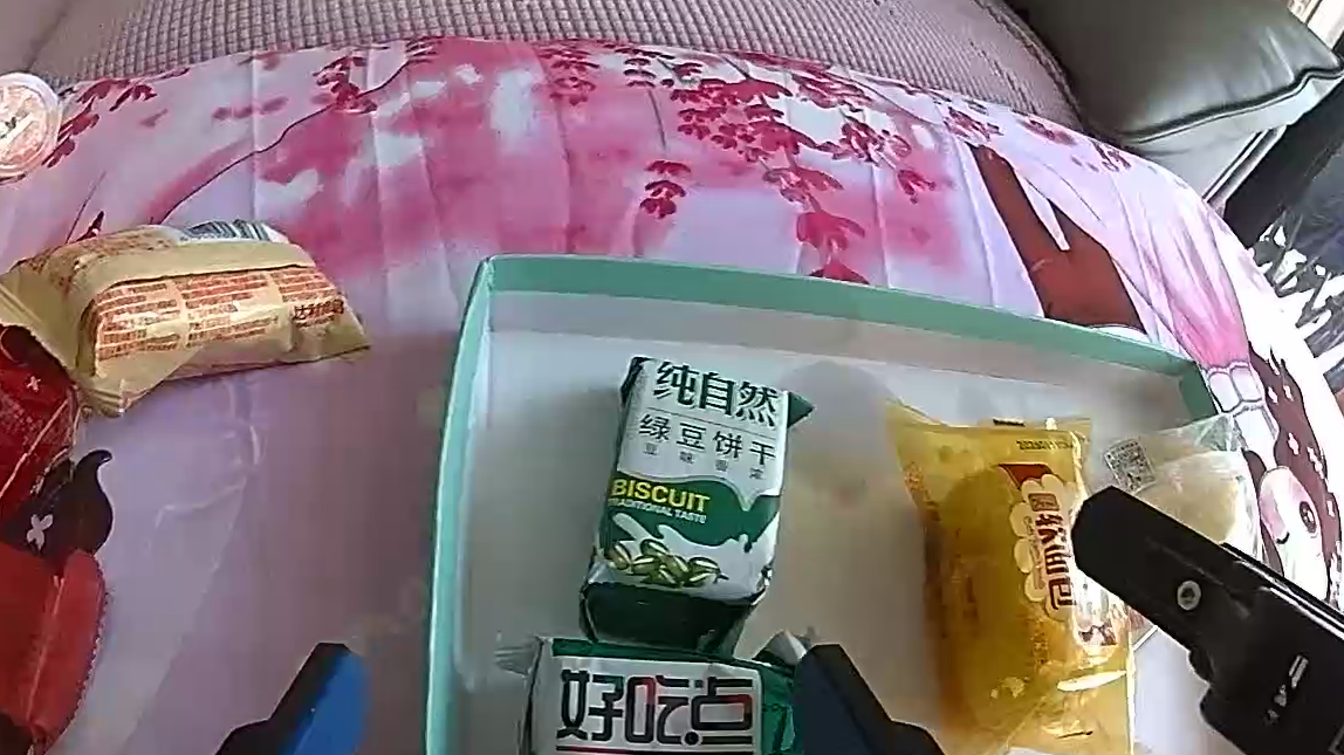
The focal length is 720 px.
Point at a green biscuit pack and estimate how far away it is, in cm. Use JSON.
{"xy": [701, 502], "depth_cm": 16.2}
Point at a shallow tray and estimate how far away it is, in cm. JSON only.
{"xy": [450, 555], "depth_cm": 15.7}
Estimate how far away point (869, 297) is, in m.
0.20
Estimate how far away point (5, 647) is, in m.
0.13
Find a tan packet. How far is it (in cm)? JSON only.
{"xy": [192, 309], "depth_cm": 15.2}
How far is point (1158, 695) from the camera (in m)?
0.18
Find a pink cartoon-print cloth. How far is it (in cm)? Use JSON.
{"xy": [461, 180], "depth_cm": 23.7}
